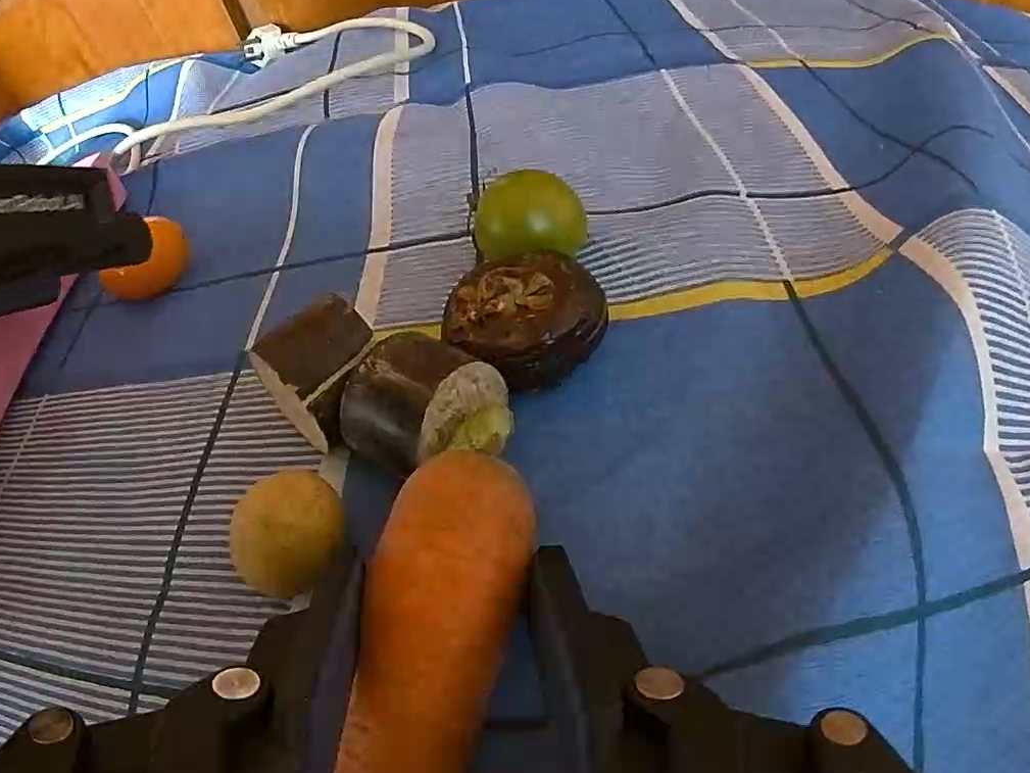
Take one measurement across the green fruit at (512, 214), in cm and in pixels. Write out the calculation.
Real size ≈ 3.3 cm
Edge pixels: (472, 216), (584, 211)
Size in pixels = √((584 − 472)² + (216 − 211)²) = 112 px
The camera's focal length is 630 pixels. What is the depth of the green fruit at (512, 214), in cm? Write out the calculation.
Distance = focal length × real size ÷ size in pixels = 630 × 3.3 ÷ 112 = 18.6 cm
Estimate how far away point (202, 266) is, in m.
0.238
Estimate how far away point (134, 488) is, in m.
0.170
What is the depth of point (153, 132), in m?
0.277
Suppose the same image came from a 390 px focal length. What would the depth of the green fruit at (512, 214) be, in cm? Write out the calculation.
Distance = focal length × real size ÷ size in pixels = 390 × 3.3 ÷ 112 = 11.5 cm
